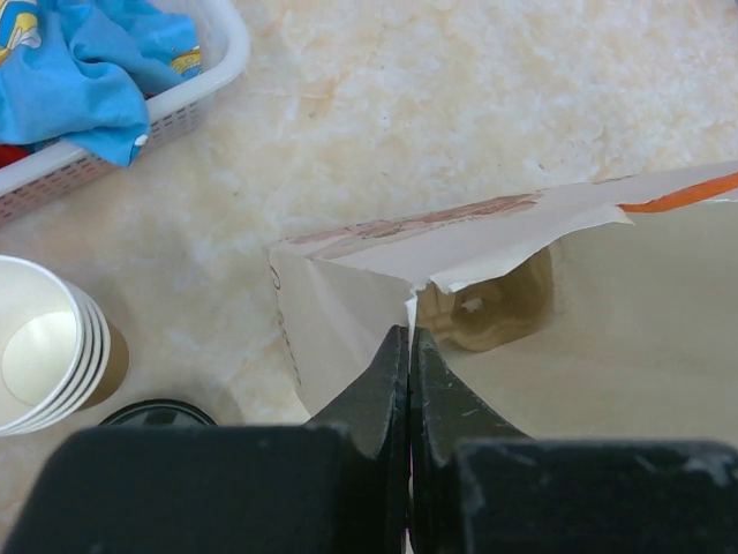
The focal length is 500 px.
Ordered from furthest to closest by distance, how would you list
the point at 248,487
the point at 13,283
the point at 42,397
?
the point at 42,397 > the point at 13,283 > the point at 248,487

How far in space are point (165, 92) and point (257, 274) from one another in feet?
0.487

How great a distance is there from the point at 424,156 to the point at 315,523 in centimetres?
45.1

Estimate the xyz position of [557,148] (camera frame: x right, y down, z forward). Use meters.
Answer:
(0.189, -0.129, 0.485)

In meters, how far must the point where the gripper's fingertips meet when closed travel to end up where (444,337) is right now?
0.238

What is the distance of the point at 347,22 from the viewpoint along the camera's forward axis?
482 mm

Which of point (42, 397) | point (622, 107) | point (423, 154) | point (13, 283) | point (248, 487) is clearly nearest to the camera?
point (248, 487)

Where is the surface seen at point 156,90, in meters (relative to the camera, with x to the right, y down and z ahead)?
(-0.142, -0.125, 0.345)

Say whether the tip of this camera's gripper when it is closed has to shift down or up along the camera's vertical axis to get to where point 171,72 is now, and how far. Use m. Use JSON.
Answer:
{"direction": "up", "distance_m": 0.158}

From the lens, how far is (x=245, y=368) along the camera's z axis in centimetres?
39.3

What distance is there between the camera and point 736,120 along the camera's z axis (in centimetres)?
53.2

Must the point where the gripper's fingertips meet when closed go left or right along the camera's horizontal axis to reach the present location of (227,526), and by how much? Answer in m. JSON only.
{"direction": "left", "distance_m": 0.021}

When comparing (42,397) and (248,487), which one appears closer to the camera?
(248,487)

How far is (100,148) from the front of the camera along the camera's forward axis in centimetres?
30.2

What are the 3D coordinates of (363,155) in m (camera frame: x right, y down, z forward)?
(-0.004, -0.109, 0.451)

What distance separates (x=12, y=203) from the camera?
355mm

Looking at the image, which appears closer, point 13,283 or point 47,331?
point 13,283

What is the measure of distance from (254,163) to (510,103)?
0.257m

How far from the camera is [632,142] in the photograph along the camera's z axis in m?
0.501

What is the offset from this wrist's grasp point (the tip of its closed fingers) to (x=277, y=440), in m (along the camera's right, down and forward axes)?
(-0.019, -0.008, -0.114)

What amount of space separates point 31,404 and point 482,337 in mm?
303

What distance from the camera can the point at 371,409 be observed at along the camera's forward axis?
8.8 centimetres

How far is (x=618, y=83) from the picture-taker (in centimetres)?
51.7

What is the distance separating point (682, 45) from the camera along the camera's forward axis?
0.546m

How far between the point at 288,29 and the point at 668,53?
0.424 metres

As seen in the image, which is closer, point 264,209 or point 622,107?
point 264,209

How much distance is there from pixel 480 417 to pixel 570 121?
1.605ft
